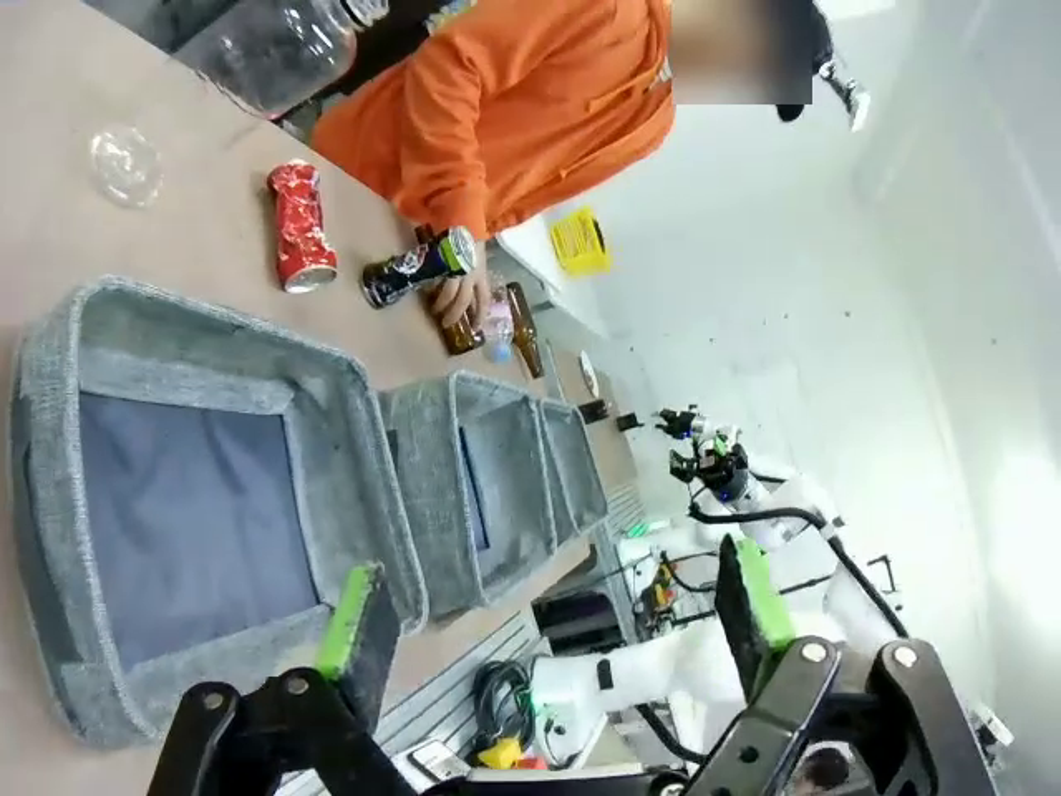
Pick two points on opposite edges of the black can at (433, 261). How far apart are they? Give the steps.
Real size ≈ 13.4 cm
Opposite edges: (365, 292), (473, 244)
Size in pixels = √((473 - 365)² + (292 - 244)²) = 118 px
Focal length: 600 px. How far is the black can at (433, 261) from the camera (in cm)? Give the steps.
Depth = focal length · real size / size in pixels = 600 · 13.4 / 118 = 68.1 cm
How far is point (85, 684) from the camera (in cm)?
20.3
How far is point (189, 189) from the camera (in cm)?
41.7
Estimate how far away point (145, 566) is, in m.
0.291
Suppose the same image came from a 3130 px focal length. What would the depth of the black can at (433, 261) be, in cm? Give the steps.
Depth = focal length · real size / size in pixels = 3130 · 13.4 / 118 = 355.4 cm
